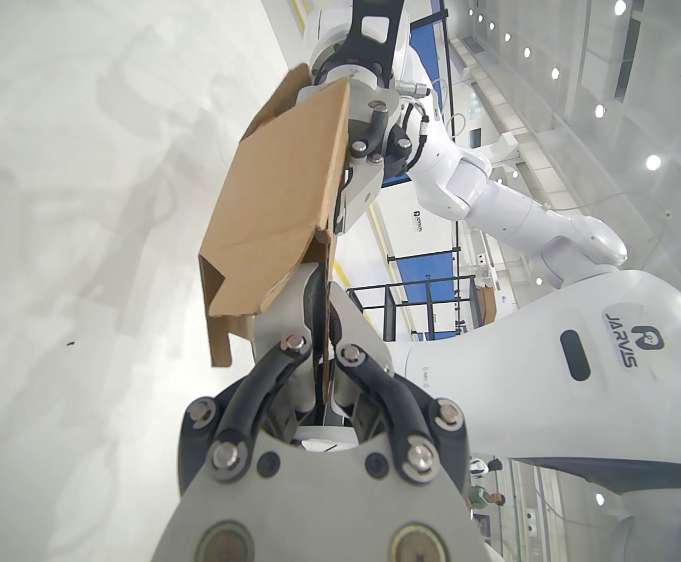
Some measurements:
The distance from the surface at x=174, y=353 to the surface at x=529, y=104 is 6.7 m.
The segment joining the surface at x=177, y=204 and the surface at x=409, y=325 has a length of 4.4 m.
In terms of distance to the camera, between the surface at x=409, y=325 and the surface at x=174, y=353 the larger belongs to the surface at x=409, y=325.
